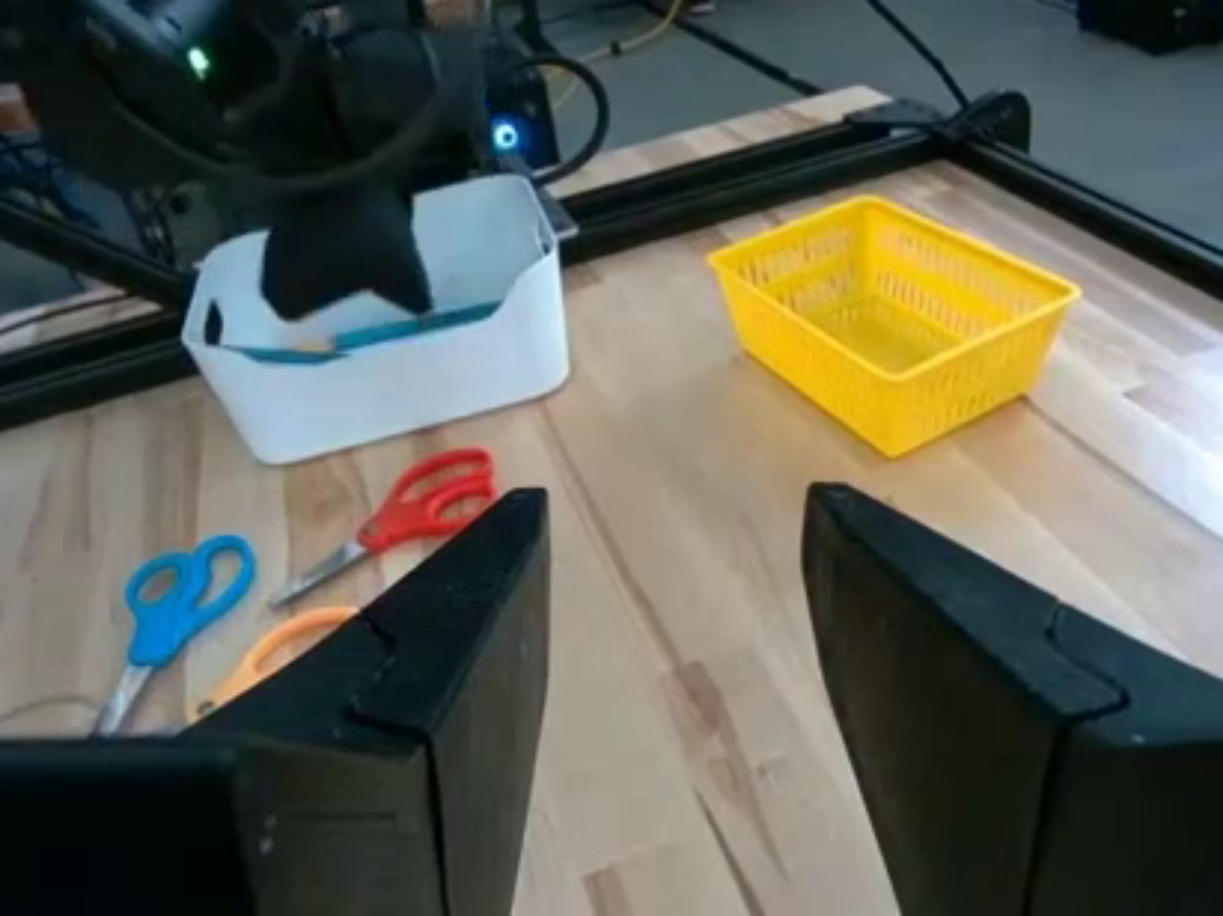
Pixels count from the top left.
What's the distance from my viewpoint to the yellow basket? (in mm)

535 millimetres

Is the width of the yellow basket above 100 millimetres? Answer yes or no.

yes

